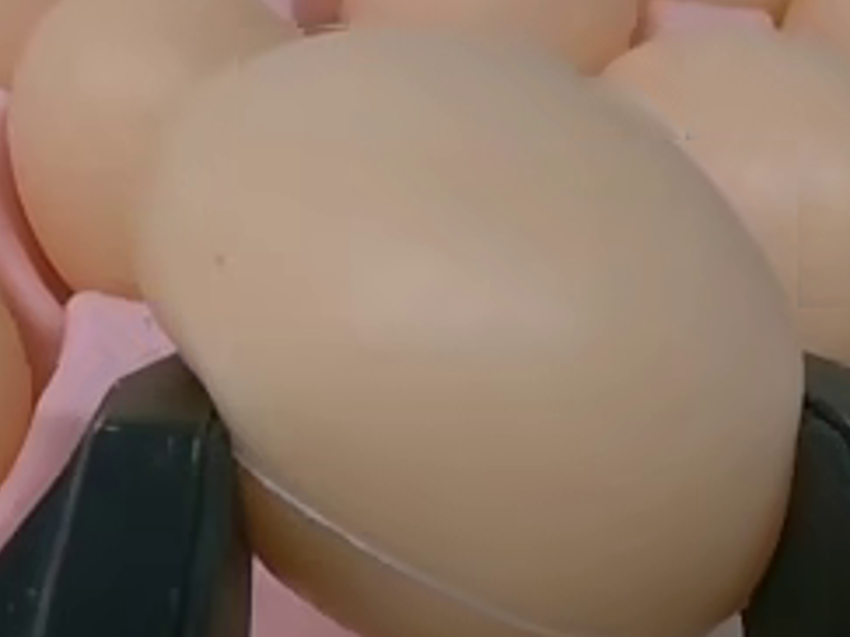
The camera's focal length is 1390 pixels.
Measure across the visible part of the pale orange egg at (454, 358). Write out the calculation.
True size ~ 3.6 cm
Edge pixels: (235, 454), (744, 231)
Size in pixels = sqrt((744 - 235)**2 + (454 - 231)**2) = 556 px
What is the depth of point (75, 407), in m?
0.138
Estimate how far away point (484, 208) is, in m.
0.084
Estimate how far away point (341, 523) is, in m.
0.083
